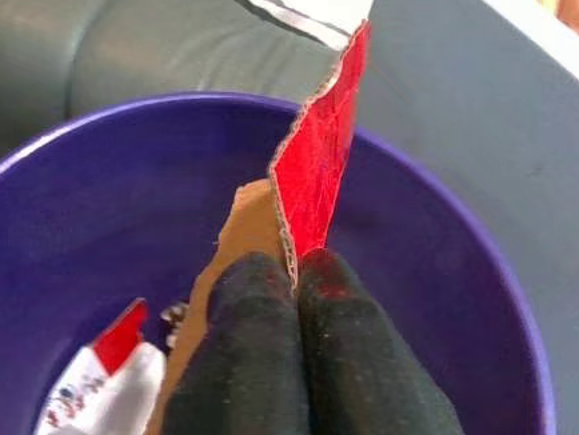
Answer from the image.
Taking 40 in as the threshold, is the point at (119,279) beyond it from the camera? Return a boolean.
False
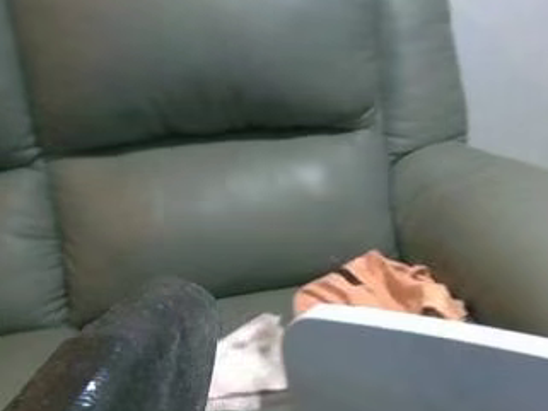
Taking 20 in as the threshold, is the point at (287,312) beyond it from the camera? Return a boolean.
True
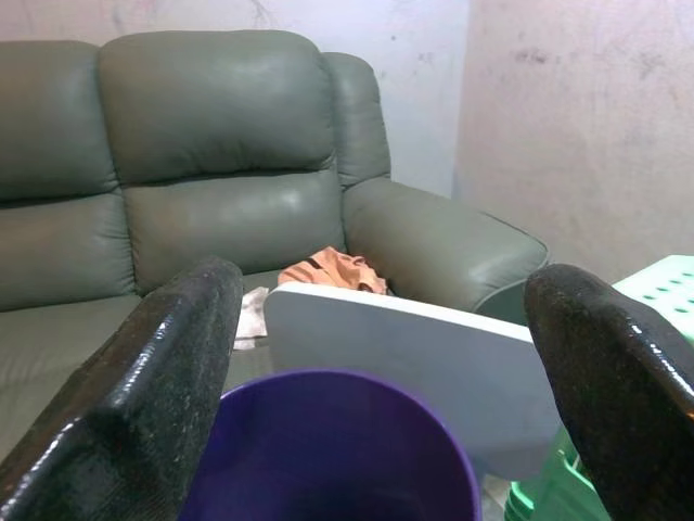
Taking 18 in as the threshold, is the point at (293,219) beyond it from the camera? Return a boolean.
True
